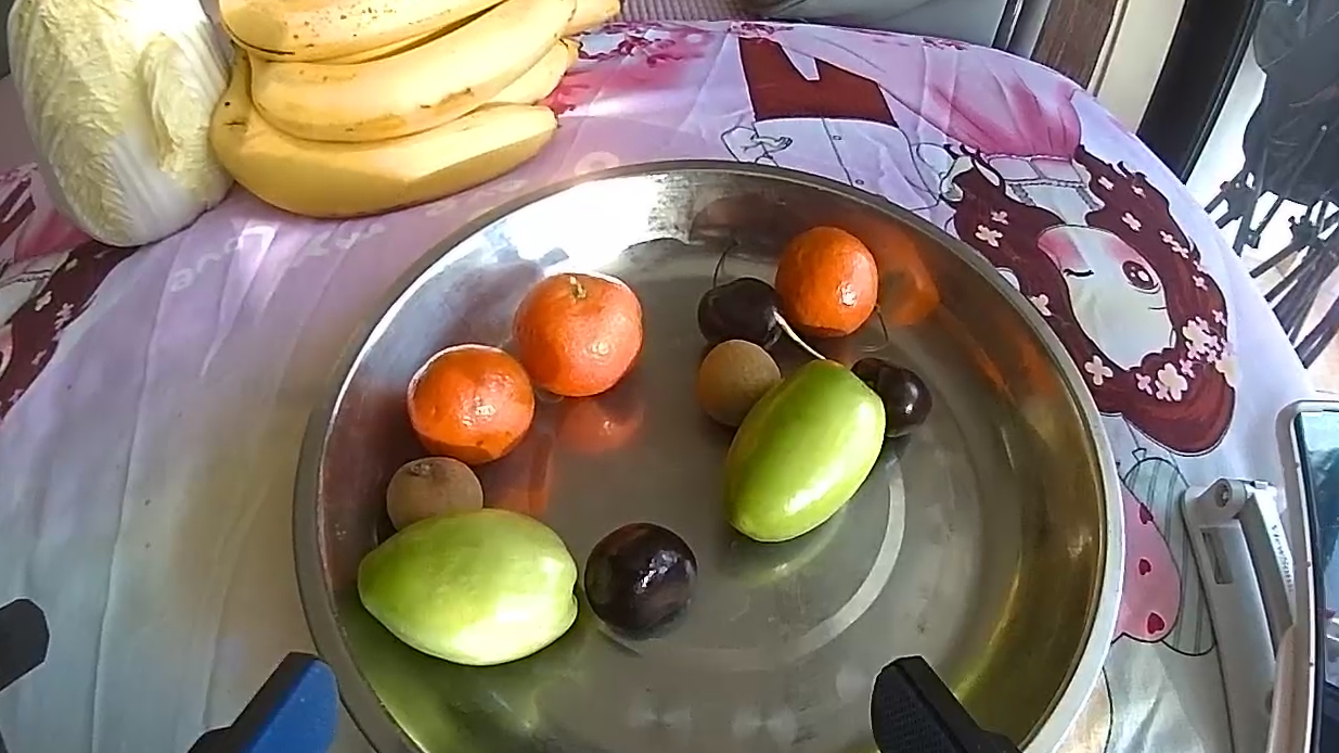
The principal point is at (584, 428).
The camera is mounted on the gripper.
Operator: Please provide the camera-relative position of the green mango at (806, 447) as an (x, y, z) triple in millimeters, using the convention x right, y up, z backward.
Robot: 53, 5, -164
